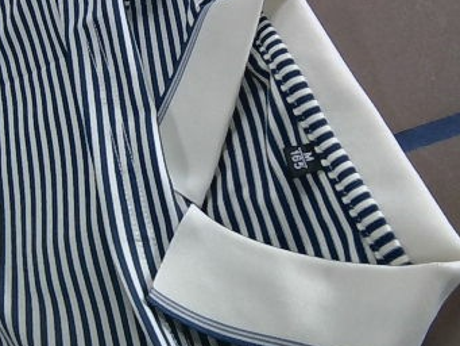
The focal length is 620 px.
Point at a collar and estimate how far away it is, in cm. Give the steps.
Pixel: (252, 293)
Opposite edges: (151, 290), (390, 132)
Apparent size = sqrt((390 - 151)**2 + (290 - 132)**2) = 287 px
True size ~ 12.0 cm
Depth = focal length * true size / apparent size = 620 * 12.0 / 287 = 25.9 cm
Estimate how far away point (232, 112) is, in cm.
29.6
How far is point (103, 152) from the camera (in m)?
0.303
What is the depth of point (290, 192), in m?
0.270
